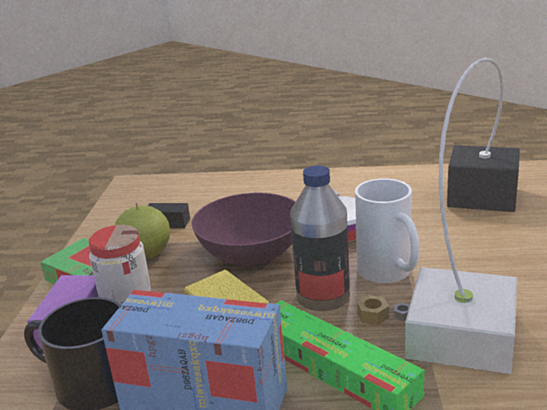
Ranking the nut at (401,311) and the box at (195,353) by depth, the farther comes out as the nut.
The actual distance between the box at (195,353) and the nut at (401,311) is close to 11.1 inches.
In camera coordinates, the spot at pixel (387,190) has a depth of 34.1 inches.
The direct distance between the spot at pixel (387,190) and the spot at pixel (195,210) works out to 13.3 inches.
